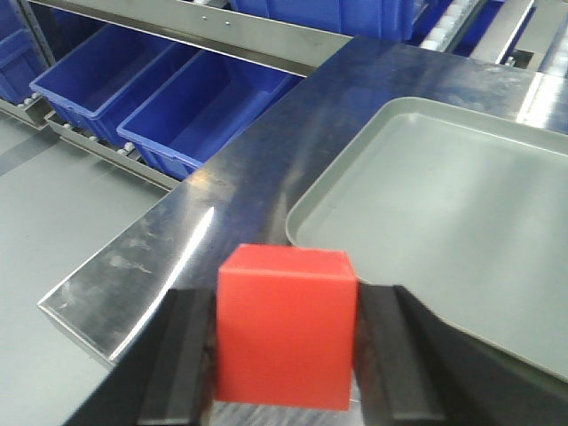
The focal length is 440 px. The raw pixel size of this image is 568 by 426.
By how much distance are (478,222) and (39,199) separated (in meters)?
1.458

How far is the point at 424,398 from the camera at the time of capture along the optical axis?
0.078 meters

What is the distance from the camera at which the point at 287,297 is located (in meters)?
0.101

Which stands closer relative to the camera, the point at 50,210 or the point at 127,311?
the point at 127,311

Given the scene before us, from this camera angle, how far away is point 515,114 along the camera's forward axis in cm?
46.1

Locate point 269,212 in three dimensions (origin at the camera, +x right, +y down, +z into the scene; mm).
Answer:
(-12, 12, 399)

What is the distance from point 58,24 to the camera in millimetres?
1369

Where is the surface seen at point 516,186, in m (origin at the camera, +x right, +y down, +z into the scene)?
(0.210, -0.011, 0.398)

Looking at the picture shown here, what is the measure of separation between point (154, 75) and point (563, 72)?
1.074m

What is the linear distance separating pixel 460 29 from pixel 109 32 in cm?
117.9

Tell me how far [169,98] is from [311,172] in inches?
36.45

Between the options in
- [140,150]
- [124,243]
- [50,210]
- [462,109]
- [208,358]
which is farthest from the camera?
[50,210]

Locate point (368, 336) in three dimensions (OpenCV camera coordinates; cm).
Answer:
(1.9, 3.0, 9.5)

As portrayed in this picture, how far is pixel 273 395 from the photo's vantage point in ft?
0.359

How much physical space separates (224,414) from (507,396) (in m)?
0.267

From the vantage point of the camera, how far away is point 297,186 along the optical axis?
16.46 inches

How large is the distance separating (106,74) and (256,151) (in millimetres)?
1230

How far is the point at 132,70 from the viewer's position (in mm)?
1538

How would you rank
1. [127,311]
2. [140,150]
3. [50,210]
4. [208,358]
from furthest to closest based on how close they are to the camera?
[50,210] > [140,150] > [127,311] > [208,358]

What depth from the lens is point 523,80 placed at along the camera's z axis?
0.505 m

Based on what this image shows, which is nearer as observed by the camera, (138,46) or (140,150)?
(140,150)

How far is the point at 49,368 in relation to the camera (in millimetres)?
1051

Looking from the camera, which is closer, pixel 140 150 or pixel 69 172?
pixel 140 150
